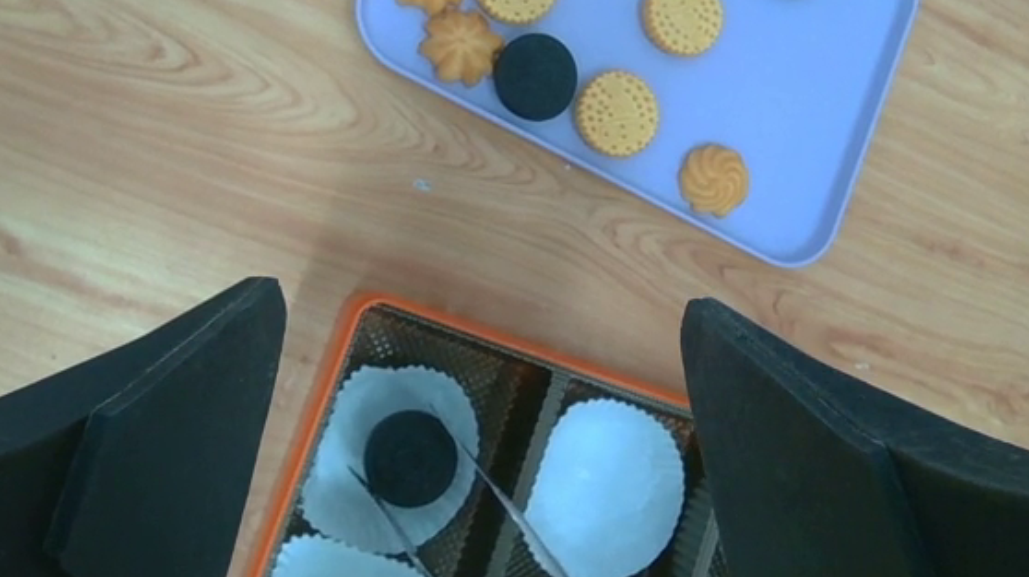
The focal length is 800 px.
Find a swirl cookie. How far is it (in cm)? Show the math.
Position in the image: (714, 177)
Edge pixels: (707, 212), (722, 145)
Apparent size = √((722 − 707)² + (212 − 145)²) = 69 px
Physical size ≈ 4.0 cm
Distance = focal length × physical size ÷ apparent size = 800 × 4.0 ÷ 69 = 46.4 cm
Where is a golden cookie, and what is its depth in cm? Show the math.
Position in the image: (616, 105)
Edge pixels: (588, 84), (646, 143)
Apparent size = √((646 − 588)² + (143 − 84)²) = 83 px
Physical size ≈ 4.6 cm
Distance = focal length × physical size ÷ apparent size = 800 × 4.6 ÷ 83 = 44.3 cm
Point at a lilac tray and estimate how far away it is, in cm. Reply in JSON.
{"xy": [780, 94], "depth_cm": 47.8}
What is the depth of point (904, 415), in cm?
9.0
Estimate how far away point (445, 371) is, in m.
0.409
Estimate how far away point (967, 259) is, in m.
0.508
